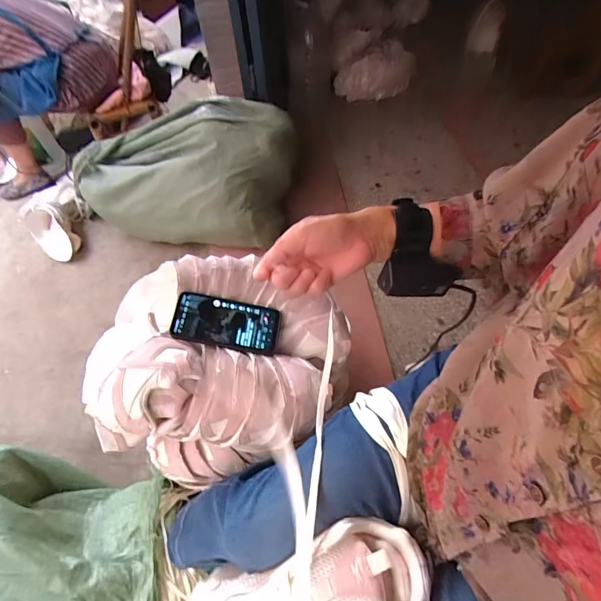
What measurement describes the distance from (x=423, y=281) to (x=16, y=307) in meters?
1.43

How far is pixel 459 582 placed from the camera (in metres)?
0.36

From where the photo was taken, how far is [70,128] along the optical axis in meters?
1.80

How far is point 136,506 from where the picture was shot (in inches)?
27.92

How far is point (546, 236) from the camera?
0.29m

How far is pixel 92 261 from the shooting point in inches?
53.59

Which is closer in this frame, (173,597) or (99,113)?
(173,597)

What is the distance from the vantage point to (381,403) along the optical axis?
0.45m

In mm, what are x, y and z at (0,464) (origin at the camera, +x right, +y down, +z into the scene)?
(-566, 309, 679)

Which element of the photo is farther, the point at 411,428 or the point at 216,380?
the point at 216,380

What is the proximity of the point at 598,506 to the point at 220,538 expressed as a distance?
1.311 ft

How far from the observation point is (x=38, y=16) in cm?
125.4

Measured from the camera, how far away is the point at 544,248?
0.30 meters

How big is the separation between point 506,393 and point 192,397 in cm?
39.9

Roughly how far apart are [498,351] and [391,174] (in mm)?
1360

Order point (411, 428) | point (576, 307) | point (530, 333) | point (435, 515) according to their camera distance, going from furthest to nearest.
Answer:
1. point (411, 428)
2. point (435, 515)
3. point (530, 333)
4. point (576, 307)

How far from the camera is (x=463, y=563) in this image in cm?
32.6

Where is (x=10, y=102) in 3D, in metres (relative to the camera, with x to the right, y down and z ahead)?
(-1.107, -0.754, 1.360)

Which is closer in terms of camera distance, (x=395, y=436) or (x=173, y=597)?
(x=395, y=436)

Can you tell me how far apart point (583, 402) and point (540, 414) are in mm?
30

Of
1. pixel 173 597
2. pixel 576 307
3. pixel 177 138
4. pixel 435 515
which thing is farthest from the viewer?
pixel 177 138

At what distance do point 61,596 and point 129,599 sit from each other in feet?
0.34

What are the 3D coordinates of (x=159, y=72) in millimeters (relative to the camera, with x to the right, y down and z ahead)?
(-630, -1017, 1595)
